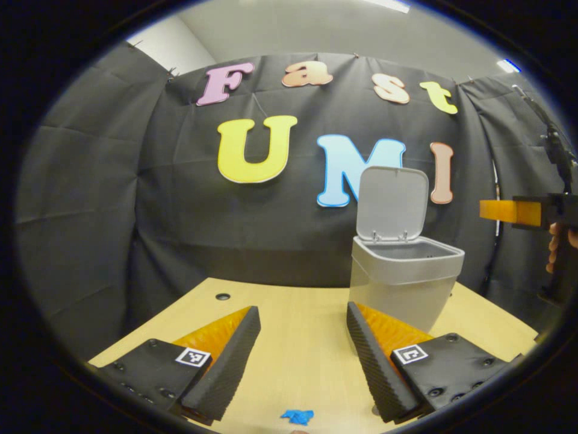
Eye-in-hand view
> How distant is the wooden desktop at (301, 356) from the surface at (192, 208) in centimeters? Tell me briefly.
Around 80.4 cm.
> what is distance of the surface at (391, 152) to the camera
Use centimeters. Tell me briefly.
Roughly 68.9 cm from the viewpoint.
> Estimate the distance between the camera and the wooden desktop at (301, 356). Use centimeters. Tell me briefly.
35.3 cm or so.
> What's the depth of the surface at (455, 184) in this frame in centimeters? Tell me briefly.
The surface at (455, 184) sits about 63.2 cm away.
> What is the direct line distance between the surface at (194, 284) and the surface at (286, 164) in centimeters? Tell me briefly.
Estimated: 82.6 cm.
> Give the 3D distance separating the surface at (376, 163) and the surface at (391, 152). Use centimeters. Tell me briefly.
roughly 9.3 cm
